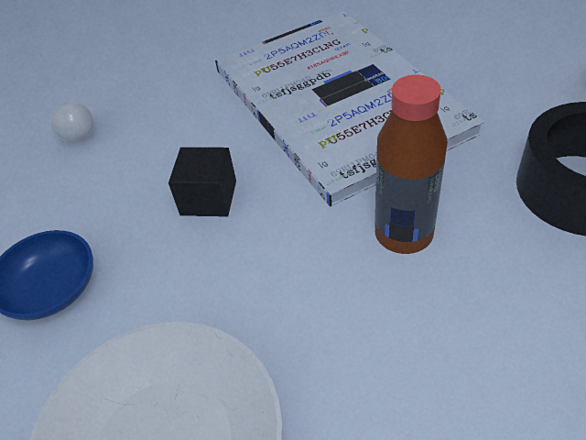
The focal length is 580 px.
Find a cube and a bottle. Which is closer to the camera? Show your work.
Cube: at (203, 181), depth: about 46.4 cm
Bottle: at (409, 166), depth: about 38.2 cm
Depths: 38.2 < 46.4
Closer: bottle
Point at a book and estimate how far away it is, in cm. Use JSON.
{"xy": [330, 100], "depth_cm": 56.1}
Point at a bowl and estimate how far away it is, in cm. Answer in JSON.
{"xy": [44, 274], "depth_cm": 46.6}
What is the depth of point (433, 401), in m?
0.375
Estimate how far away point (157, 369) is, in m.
0.398
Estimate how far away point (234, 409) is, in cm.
37.6
